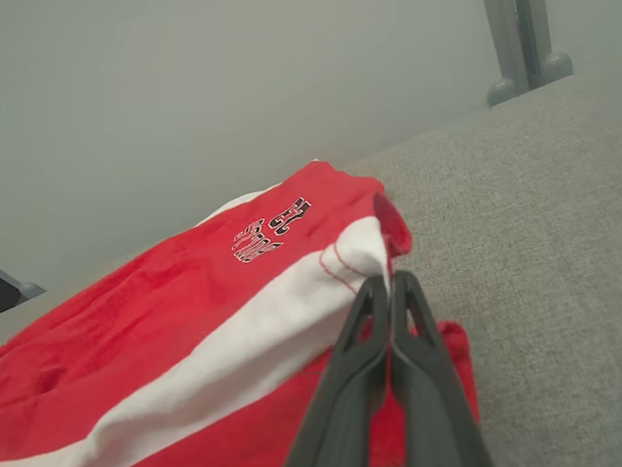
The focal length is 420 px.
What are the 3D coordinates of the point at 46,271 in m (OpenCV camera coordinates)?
(-0.499, 0.074, 0.879)

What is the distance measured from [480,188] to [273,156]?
18.02 inches

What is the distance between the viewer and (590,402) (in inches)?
4.59

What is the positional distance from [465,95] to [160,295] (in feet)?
1.490

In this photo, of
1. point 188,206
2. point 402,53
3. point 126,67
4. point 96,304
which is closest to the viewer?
point 96,304

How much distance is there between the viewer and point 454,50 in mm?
507

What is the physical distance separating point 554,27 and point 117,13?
1.727 feet

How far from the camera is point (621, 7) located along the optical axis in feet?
1.475

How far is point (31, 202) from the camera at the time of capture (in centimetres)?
76.0

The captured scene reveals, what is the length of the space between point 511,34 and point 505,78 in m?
0.055

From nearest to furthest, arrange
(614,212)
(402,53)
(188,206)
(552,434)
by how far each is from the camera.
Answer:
(552,434), (614,212), (402,53), (188,206)

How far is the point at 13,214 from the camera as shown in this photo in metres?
0.784

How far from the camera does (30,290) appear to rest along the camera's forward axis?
0.895 metres

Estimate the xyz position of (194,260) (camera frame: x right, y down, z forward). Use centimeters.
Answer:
(-8.0, 2.0, 30.7)

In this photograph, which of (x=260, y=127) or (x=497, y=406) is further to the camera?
(x=260, y=127)

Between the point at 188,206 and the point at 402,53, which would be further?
the point at 188,206

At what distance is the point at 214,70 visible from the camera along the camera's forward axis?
0.568 metres

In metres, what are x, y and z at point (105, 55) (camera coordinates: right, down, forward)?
(-0.253, -0.222, 0.573)

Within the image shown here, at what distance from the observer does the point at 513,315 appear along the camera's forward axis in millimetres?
151

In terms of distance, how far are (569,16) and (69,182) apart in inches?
29.67

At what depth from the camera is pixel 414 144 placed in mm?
290

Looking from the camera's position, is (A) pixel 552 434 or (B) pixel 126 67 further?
(B) pixel 126 67

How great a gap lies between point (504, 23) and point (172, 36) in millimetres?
405
